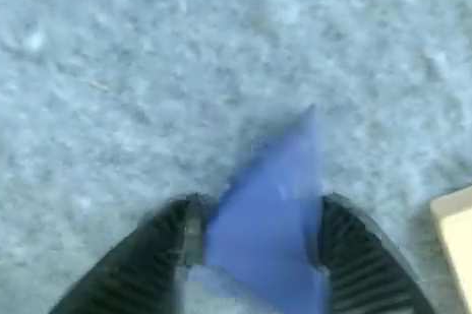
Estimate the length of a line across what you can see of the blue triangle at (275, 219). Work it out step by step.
Physical size ≈ 2.6 cm
Edges: (210, 222), (319, 218)
Size in pixels = √((319 − 210)² + (222 − 218)²) = 109 px
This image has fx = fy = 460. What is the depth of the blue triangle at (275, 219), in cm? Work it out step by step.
Depth = focal length × physical size ÷ size in pixels = 460 × 2.6 ÷ 109 = 11.0 cm
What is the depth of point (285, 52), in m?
0.10
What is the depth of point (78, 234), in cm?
12.4
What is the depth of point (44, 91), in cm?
10.7
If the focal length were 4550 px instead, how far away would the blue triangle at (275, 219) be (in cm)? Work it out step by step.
Depth = focal length × physical size ÷ size in pixels = 4550 × 2.6 ÷ 109 = 108.5 cm
